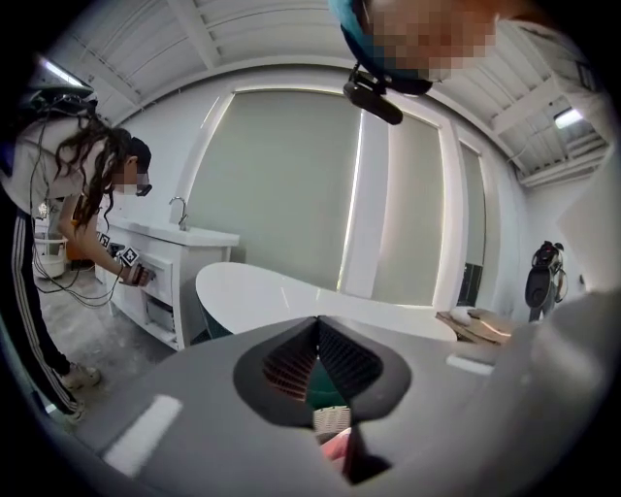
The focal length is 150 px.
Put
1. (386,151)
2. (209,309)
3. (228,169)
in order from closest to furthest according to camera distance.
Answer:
(209,309)
(386,151)
(228,169)

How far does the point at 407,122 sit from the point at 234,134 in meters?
1.797

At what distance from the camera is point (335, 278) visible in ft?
3.667

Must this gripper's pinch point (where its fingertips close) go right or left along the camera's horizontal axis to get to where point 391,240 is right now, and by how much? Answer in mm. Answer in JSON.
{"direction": "right", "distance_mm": 630}

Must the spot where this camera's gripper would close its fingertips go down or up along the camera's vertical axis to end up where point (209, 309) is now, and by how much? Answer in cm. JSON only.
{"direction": "down", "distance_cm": 10.1}

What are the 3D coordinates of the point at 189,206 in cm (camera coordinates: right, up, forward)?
(-114.9, 36.4, 108.6)

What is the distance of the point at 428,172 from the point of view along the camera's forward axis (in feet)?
3.745

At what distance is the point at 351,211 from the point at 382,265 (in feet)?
1.669

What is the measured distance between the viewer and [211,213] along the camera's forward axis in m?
1.093

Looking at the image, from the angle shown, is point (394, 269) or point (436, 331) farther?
point (394, 269)

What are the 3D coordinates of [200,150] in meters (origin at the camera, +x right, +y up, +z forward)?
(-1.101, 0.918, 1.052)

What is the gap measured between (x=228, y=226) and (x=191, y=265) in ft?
1.971

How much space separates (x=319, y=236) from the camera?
1.116m

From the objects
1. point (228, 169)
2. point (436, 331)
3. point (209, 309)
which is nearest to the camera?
point (209, 309)

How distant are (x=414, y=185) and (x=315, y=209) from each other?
0.949 m

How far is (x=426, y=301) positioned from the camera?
44.56 inches

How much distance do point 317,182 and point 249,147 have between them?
715 millimetres

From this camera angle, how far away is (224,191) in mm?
1099

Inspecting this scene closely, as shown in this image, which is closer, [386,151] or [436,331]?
[436,331]

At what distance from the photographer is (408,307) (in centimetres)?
111.9

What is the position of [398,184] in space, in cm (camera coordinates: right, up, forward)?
(74.0, 53.6, 113.2)

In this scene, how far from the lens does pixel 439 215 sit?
114.0 centimetres

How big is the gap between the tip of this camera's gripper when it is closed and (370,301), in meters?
0.943

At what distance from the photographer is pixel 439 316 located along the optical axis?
2.280 ft

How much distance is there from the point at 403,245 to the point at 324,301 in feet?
2.656

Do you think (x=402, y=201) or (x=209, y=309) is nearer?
(x=209, y=309)

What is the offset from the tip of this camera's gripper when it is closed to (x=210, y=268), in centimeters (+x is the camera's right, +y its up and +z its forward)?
(-43.2, -3.9, 40.9)
